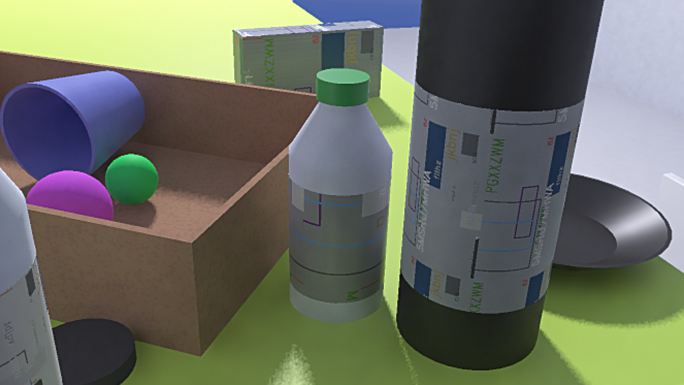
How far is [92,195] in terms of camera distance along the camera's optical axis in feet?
1.49

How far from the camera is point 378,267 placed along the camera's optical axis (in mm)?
413

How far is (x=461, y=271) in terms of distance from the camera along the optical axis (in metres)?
0.35

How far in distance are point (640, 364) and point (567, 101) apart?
17.3 cm

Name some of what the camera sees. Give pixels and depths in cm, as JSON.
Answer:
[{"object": "box", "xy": [306, 54], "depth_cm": 75.6}, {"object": "cap", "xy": [93, 356], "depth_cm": 36.6}, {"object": "cup", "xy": [60, 129], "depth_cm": 60.4}, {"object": "ball", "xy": [131, 180], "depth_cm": 52.0}]

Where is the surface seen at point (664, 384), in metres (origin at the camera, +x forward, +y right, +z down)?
(0.373, 0.182, 0.108)

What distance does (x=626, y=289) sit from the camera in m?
0.46

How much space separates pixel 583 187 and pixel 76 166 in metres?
0.43

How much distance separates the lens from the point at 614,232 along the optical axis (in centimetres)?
52.0

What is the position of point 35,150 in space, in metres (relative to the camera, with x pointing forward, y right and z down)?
(0.581, -0.261, -0.036)

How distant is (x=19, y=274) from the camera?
23.3cm

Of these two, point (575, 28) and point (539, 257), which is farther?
point (539, 257)

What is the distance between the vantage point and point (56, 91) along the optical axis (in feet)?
1.72

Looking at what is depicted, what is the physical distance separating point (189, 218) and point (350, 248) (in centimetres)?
18.1

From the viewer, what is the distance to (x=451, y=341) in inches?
14.74

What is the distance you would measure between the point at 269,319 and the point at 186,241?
0.09 m
